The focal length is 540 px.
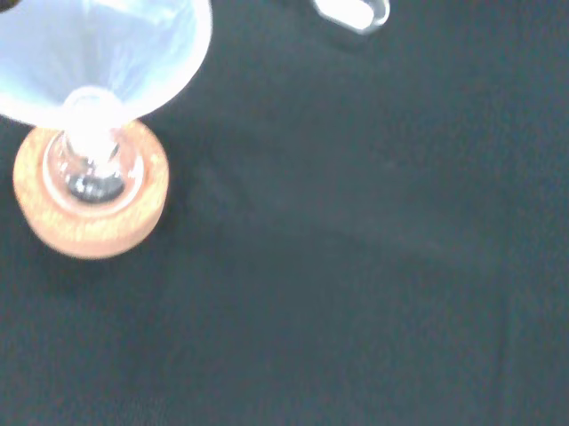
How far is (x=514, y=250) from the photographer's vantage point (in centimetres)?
39.0

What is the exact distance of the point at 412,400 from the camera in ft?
1.090

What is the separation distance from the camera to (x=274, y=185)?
1.170 ft

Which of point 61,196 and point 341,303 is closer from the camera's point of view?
point 61,196

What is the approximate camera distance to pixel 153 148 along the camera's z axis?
0.311 meters

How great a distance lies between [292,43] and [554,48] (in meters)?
0.237

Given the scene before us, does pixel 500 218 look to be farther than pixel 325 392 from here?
Yes

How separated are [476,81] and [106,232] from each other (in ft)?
1.015

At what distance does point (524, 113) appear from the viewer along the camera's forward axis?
436 mm

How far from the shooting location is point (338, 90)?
39.6 centimetres

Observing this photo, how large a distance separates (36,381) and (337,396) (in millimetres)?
164

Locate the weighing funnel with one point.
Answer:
[356,11]

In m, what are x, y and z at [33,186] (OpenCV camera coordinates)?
(-0.124, -0.013, 0.268)

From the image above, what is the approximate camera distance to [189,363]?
1.003 feet

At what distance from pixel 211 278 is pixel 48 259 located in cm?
9.1

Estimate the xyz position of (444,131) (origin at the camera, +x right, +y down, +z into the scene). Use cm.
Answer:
(11.8, -6.2, 40.9)

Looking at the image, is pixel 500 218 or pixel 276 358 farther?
pixel 500 218

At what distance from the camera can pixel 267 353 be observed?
0.319m
